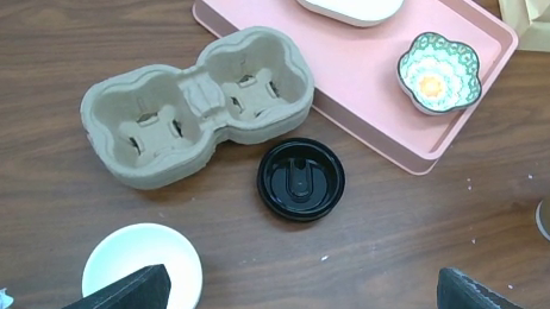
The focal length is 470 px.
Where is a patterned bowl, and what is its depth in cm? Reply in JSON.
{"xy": [439, 67], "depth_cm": 55.2}
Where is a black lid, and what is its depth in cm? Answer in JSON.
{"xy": [301, 176], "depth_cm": 49.3}
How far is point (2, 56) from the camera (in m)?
0.49
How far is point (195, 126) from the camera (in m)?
0.44
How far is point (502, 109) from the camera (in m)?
0.59
